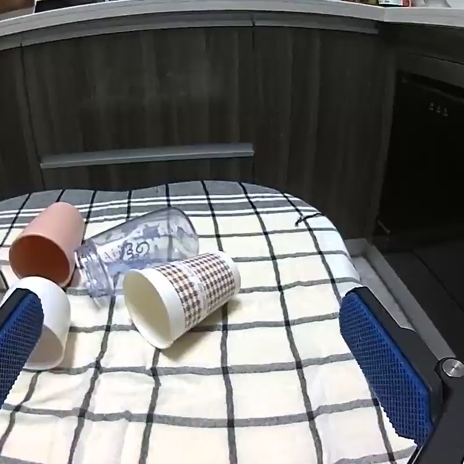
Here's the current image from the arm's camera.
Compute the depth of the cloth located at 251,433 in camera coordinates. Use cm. Its depth is about 21.1 cm.
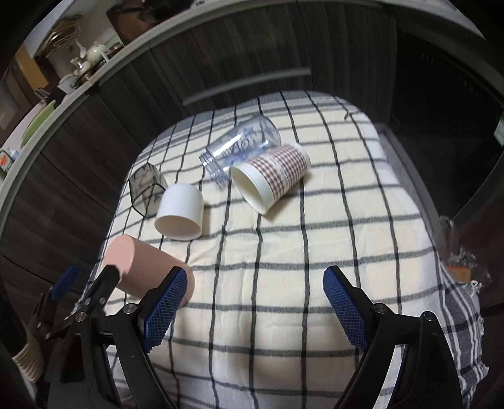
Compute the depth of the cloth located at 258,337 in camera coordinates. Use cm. Its depth is about 18.8 cm.
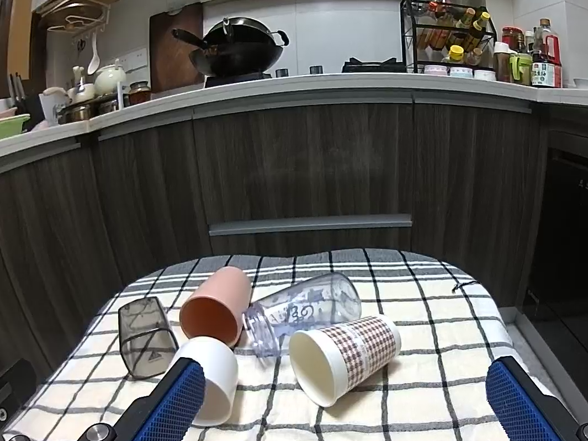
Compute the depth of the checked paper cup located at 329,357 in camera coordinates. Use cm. Its depth is about 26.9 cm.
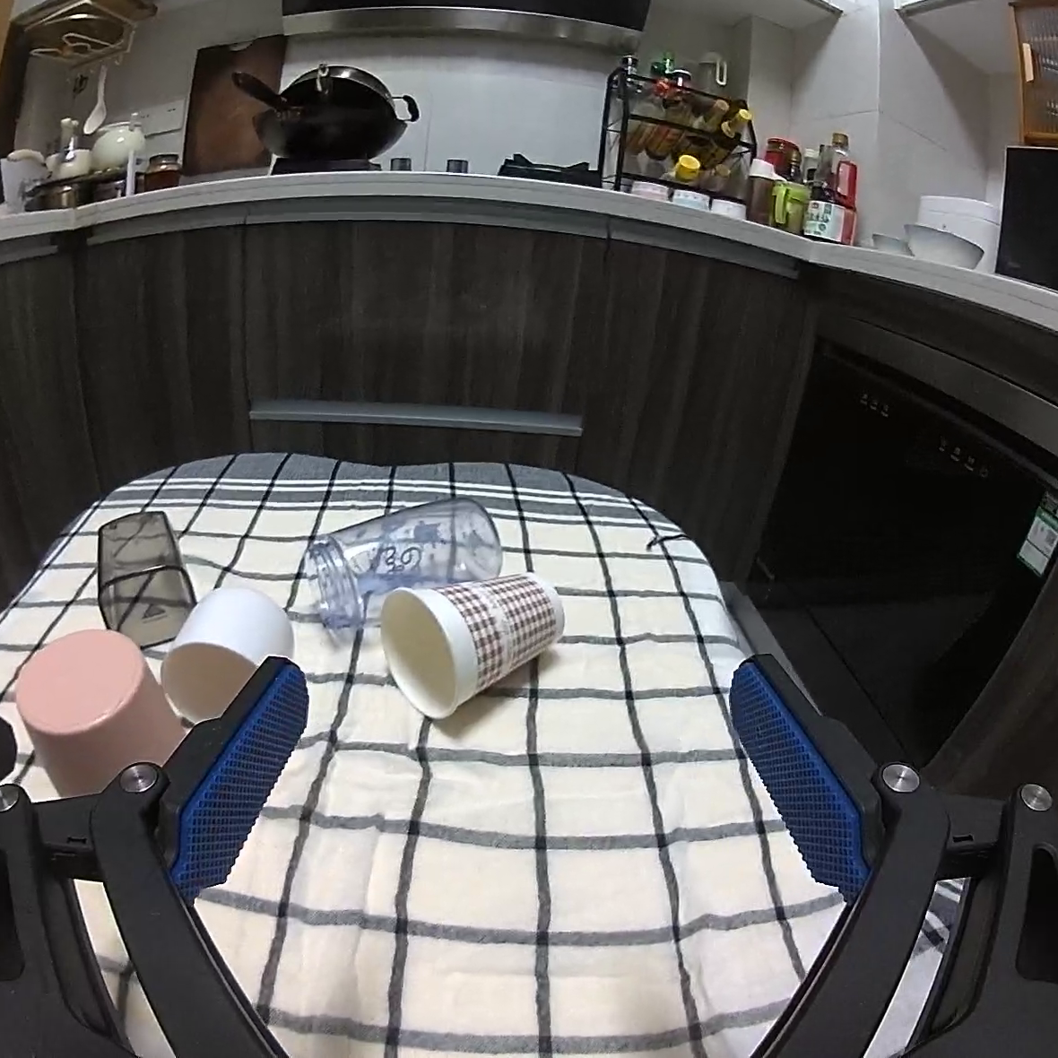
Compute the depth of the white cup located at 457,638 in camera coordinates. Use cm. Its depth is about 26.7 cm.
